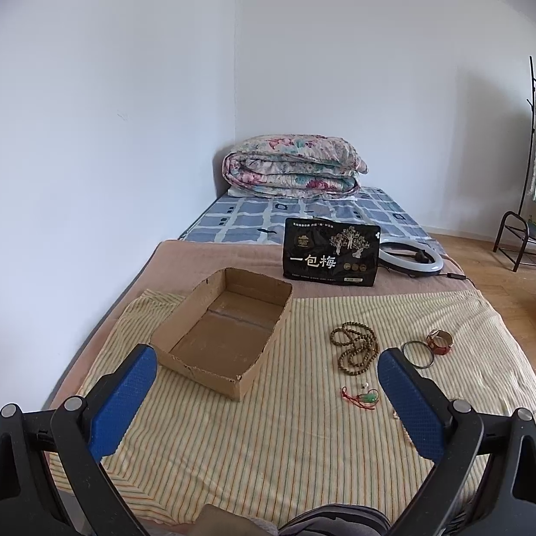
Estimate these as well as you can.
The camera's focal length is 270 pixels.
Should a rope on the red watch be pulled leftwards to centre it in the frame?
yes
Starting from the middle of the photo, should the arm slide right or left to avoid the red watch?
left
